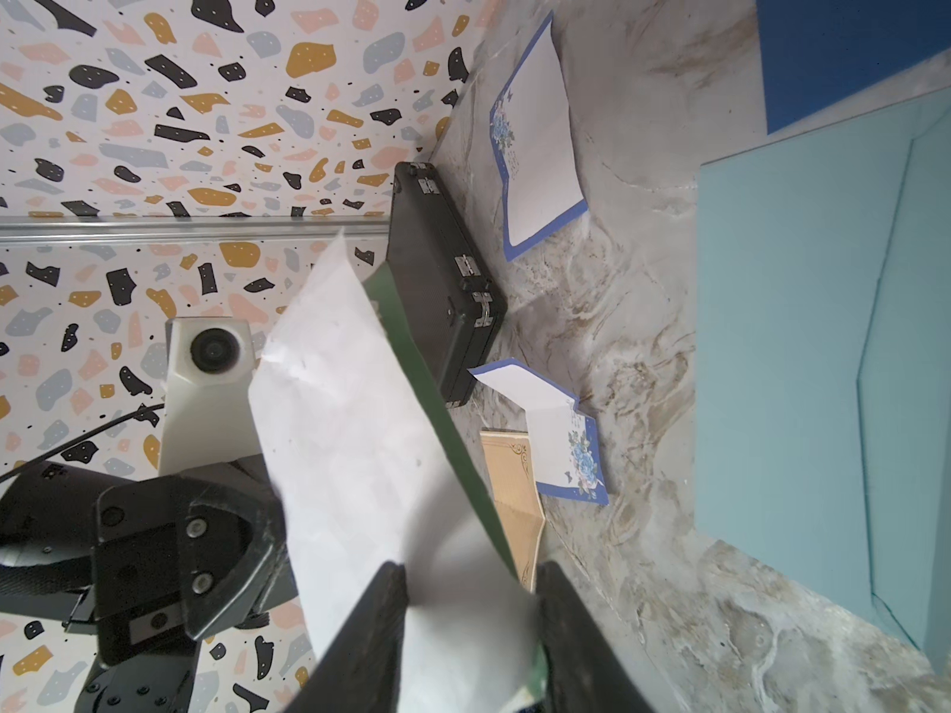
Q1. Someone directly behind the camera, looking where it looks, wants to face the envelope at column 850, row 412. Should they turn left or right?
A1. Right.

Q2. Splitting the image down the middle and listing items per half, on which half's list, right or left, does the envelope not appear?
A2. Left.

